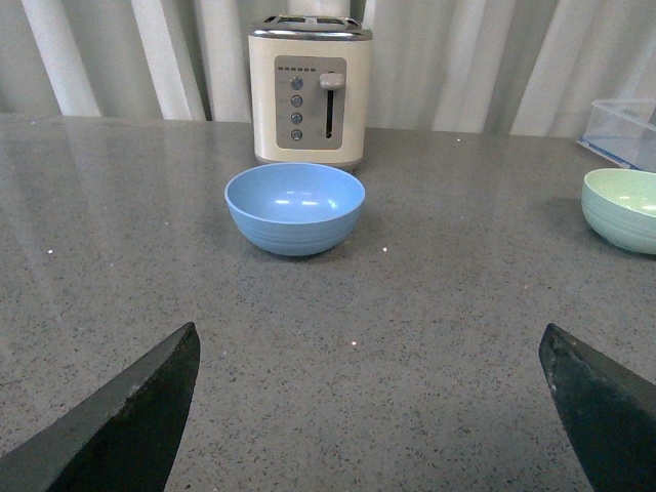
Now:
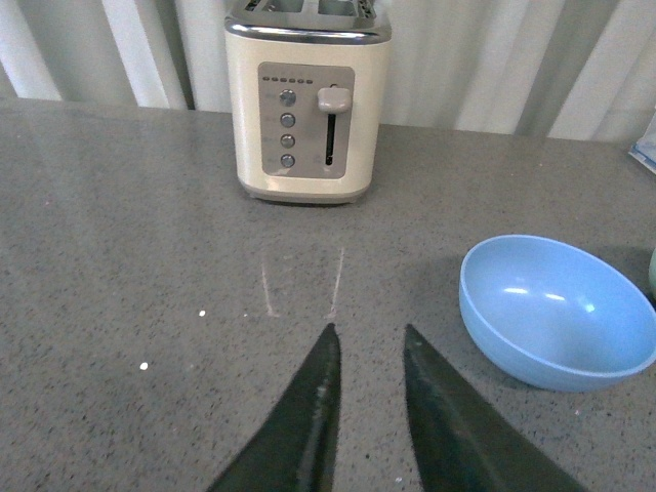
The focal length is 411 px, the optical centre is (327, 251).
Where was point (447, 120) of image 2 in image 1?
[424, 124]
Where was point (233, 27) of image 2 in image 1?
[255, 32]
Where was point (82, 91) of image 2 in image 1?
[118, 109]
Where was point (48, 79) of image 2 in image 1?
[92, 98]
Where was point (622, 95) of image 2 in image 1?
[566, 96]
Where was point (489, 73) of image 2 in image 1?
[455, 80]
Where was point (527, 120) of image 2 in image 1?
[491, 121]
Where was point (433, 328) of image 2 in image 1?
[415, 246]
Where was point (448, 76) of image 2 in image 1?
[422, 84]
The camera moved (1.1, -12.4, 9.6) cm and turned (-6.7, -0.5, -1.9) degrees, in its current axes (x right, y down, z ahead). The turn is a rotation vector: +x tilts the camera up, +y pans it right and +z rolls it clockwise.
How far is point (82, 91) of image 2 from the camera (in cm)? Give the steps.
Match in image 1: (118, 109)
Lens distortion: small
Without the rotation = (118, 109) rotated by (6.7, 0.5, 1.9) degrees = (118, 46)
Parallax in y = 46 − 91 = -45 px
Pixels from centre = 46 − 251 = -205 px
Depth = (focal length × move down − pixels from centre × move ahead) ÷ parallax = (411 × (-12.4) − (-205) × 9.6) ÷ (-45) = (-5096.4 − (-1968)) ÷ (-45) = -3128.4 ÷ (-45) = 69.5 cm
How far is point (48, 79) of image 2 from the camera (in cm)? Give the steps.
Match in image 1: (92, 98)
Lens distortion: small
Without the rotation = (92, 98) rotated by (6.7, 0.5, 1.9) degrees = (91, 33)
Parallax in y = 33 − 79 = -46 px
Pixels from centre = 33 − 251 = -218 px
Depth = (focal length × move down − pixels from centre × move ahead) ÷ parallax = (411 × (-12.4) − (-218) × 9.6) ÷ (-46) = (-5096.4 − (-2092.8)) ÷ (-46) = -3003.6 ÷ (-46) = 65.3 cm
